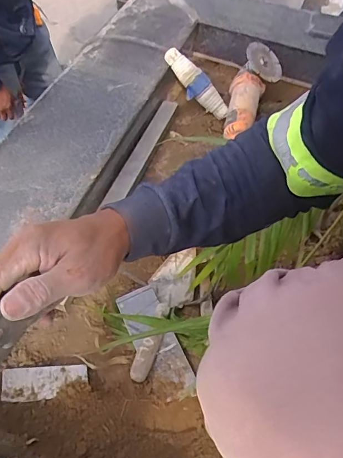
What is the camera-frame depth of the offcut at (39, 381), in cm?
62.0
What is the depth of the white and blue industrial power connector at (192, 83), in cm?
96.8
